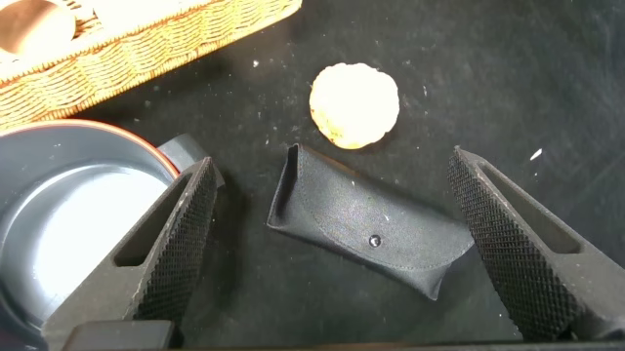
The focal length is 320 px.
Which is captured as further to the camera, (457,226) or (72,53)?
(457,226)

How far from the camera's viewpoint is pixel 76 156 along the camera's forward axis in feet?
0.732

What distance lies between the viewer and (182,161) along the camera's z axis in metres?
0.203

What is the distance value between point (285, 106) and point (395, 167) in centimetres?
11.8

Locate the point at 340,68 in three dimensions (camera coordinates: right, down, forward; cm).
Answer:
(2.9, -9.1, 27.1)

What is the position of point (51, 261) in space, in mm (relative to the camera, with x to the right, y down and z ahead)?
(-182, 62, 222)

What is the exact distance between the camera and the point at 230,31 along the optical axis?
0.924 ft

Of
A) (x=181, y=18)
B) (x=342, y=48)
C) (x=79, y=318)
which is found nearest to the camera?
(x=79, y=318)

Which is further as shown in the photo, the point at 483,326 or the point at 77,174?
the point at 483,326

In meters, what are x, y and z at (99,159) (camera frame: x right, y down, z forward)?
(-0.155, -0.011, 0.234)

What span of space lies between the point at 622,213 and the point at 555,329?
41.5 cm

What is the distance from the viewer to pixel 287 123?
28.8 centimetres

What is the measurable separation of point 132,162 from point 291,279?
0.503 ft

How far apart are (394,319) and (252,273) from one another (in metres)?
0.125

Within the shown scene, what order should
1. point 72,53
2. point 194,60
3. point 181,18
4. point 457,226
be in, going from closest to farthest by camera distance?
point 72,53, point 181,18, point 457,226, point 194,60

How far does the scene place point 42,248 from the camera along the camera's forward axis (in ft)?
0.731

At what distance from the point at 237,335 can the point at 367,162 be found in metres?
0.182

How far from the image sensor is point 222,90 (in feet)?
0.923

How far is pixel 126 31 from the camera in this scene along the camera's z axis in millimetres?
210

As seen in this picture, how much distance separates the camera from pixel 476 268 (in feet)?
0.964

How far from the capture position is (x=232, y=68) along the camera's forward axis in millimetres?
289

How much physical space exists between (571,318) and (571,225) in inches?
13.90

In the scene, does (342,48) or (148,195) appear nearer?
(148,195)
